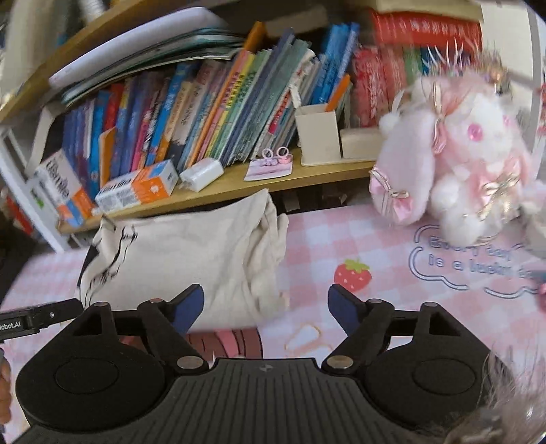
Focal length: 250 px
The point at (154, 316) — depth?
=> Somewhere near 8.0 cm.
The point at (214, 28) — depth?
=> Somewhere near 22.3 cm.
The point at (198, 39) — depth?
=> Somewhere near 21.1 cm.
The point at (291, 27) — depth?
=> Somewhere near 28.0 cm.
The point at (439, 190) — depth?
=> Somewhere near 20.3 cm.
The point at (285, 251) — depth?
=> Somewhere near 28.0 cm.
